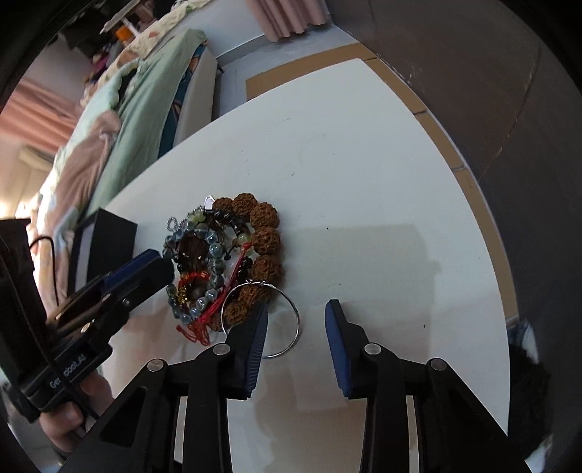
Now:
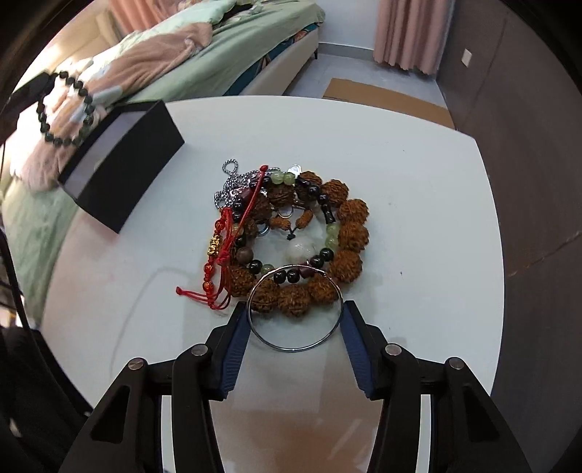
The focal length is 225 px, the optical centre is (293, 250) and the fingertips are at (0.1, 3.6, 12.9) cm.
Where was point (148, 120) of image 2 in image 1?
[99, 228]
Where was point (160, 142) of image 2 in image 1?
[119, 237]
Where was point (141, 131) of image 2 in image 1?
[100, 238]
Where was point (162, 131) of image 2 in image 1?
[115, 228]
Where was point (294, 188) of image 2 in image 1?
[212, 219]
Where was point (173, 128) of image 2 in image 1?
[121, 221]
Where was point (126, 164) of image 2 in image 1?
[103, 269]
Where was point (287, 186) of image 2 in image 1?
[205, 222]
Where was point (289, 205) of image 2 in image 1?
[216, 232]
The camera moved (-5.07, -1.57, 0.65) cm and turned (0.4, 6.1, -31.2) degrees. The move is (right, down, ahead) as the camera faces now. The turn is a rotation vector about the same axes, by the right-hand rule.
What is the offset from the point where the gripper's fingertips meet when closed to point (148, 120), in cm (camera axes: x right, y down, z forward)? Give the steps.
Same point in image 1: (99, 228)
Lens distortion: too large to triangulate
Estimated depth ≈ 14.1 cm
Right of the camera ≈ -12.8 cm
Down from the camera ≈ -11.4 cm
From the fingertips = (right, down, depth) - fingertips = (-12.8, -11.4, 14.1) - (0.1, 3.6, 12.9) = (-12.9, -15.0, 1.2) cm
Would closing now pinch that exact spot? no
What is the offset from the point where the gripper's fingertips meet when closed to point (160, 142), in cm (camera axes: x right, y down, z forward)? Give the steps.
Same point in image 1: (119, 237)
Lens distortion: too large to triangulate
Estimated depth ≈ 16.7 cm
Right of the camera ≈ -12.6 cm
Down from the camera ≈ -10.2 cm
From the fingertips = (right, down, depth) - fingertips = (-12.6, -10.2, 16.7) - (0.1, 3.6, 12.9) = (-12.7, -13.8, 3.8) cm
Would closing now pinch that exact spot? no
